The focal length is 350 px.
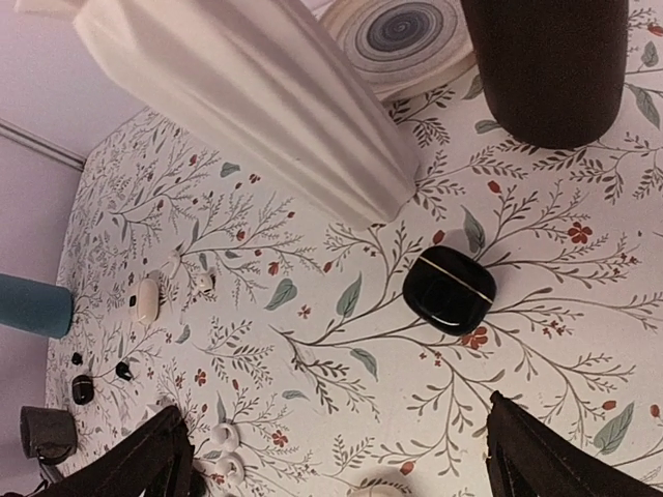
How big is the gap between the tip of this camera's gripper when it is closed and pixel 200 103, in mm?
120

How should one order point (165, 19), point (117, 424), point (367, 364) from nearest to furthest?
1. point (165, 19)
2. point (367, 364)
3. point (117, 424)

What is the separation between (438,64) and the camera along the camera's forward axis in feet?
0.790

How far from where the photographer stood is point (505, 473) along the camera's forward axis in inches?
3.10

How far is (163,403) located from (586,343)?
0.378m

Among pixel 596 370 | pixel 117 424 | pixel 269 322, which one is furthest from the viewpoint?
pixel 117 424

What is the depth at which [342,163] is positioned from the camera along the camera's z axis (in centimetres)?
17.4

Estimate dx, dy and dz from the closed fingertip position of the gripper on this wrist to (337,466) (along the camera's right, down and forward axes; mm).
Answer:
(2, 100, 119)

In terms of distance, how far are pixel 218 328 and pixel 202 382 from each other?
5.5 cm

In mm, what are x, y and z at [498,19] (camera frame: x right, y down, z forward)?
(75, -102, 124)

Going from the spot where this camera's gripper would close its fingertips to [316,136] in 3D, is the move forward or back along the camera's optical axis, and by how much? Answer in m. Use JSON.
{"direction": "forward", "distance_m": 0.059}

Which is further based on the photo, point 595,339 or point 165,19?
point 595,339

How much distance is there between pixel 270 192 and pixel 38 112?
0.646 m

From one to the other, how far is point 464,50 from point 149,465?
30.2 cm

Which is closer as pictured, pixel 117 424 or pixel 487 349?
pixel 487 349

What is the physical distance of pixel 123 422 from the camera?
1.157ft

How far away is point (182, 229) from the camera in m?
0.373

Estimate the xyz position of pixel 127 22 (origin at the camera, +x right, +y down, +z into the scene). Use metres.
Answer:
(-0.066, -0.072, 0.084)

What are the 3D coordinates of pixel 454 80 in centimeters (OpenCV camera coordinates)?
(9.6, -13.1, 24.6)

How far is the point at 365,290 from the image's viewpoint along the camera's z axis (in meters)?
0.240

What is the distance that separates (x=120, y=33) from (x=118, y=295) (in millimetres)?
426

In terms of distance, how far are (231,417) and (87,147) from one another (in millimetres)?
746

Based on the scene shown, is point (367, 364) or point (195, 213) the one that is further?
point (195, 213)

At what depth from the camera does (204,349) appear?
305mm

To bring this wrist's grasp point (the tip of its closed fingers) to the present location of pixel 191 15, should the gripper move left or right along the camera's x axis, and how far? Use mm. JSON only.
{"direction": "left", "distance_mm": 46}

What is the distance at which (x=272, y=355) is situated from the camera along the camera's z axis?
0.868 ft

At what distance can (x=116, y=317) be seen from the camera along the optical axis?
41.2cm
